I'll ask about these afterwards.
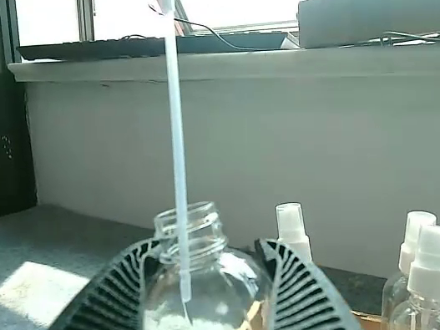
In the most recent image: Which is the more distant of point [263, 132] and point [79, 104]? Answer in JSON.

{"value": "point [79, 104]"}

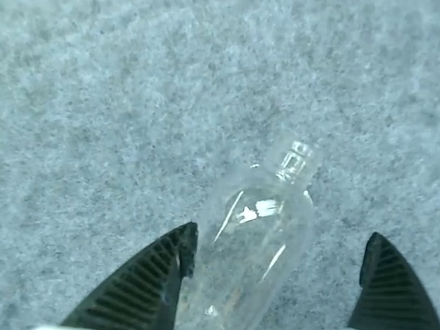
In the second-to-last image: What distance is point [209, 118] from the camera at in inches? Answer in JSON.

{"value_in": 19.7}

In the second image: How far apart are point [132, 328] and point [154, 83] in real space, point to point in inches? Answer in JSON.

{"value_in": 3.6}

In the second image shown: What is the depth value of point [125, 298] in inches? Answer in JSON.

{"value_in": 3.4}

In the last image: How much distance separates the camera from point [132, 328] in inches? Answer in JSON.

{"value_in": 3.1}

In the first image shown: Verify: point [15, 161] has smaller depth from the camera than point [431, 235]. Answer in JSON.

{"value": false}

